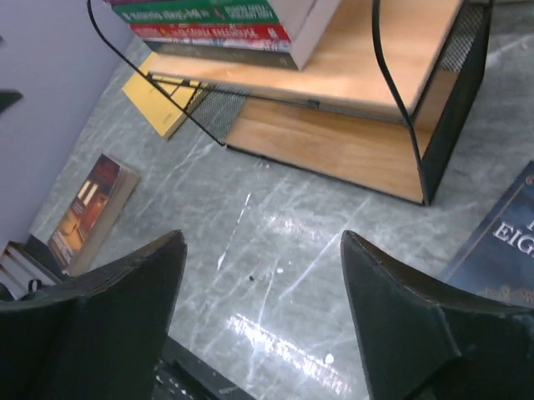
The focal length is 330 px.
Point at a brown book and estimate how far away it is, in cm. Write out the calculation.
Location: (89, 217)
Opposite edges: (61, 268), (120, 163)
Size in pixels = √((120 − 61)² + (268 − 163)²) = 120 px
Physical size ≈ 20.2 cm
Depth = focal length × physical size / size in pixels = 330 × 20.2 / 120 = 55.5 cm
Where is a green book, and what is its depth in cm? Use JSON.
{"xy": [180, 12], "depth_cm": 25.8}
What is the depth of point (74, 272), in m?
0.541
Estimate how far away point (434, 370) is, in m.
0.064
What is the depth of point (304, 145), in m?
0.411
